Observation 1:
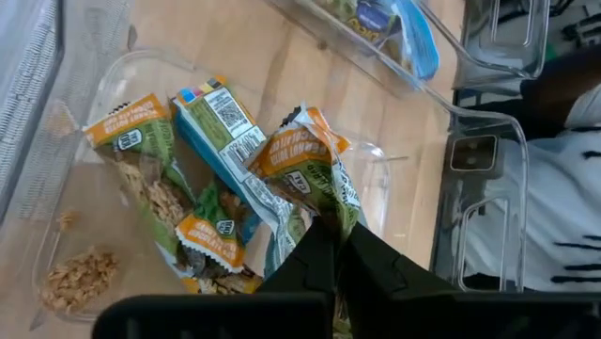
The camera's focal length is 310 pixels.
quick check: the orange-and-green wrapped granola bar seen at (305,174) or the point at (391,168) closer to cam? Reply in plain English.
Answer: It's the orange-and-green wrapped granola bar seen at (305,174).
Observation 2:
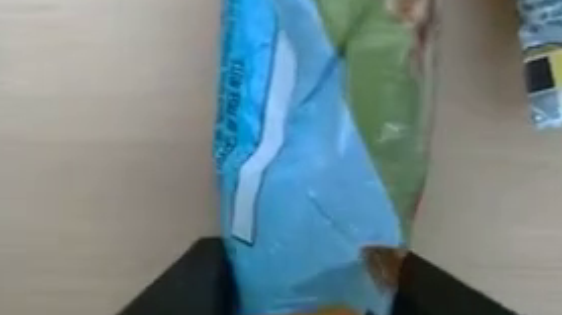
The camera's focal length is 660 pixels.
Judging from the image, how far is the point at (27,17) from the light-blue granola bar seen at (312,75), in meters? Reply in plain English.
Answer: Somewhere around 0.050 m.
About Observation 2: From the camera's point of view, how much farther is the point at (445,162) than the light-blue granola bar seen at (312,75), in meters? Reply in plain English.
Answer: The point at (445,162) is 0.032 m farther back.
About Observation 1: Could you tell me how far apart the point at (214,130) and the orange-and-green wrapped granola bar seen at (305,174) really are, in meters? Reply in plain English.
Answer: Somewhere around 0.071 m.
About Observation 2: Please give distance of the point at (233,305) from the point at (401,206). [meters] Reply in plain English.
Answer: Roughly 0.025 m in a straight line.
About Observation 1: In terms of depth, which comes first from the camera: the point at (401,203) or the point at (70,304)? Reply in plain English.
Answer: The point at (70,304) sits closer.
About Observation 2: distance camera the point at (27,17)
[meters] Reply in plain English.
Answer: Approximately 0.099 m.
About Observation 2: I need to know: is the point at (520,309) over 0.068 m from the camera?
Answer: yep
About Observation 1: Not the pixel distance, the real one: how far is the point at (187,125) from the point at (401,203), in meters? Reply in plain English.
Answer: Estimated: 0.223 m.
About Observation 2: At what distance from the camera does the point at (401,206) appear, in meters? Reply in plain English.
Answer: I'd estimate 0.079 m.
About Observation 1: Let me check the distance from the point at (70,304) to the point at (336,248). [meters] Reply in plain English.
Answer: About 0.137 m apart.
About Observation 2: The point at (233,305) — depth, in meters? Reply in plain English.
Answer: 0.085 m or so.
